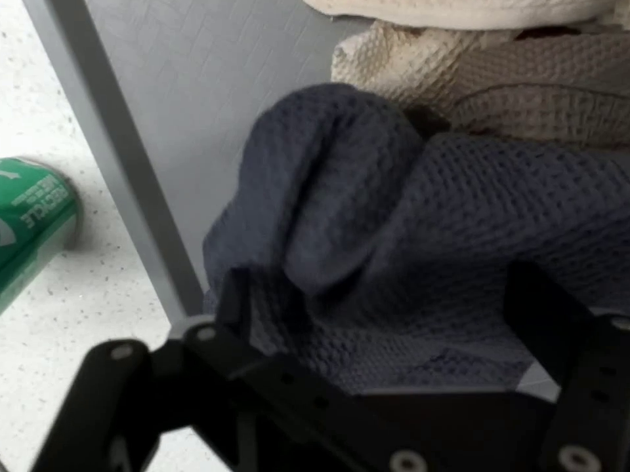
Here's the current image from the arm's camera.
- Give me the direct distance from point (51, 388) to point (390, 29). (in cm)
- 30.5 centimeters
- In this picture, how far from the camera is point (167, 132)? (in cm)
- 24.1 centimeters
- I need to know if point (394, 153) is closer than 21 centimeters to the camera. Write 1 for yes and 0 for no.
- 1
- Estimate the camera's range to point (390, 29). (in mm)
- 206 millimeters
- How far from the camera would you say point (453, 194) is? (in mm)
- 139 millimeters
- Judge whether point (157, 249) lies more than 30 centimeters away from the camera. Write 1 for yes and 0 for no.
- 0
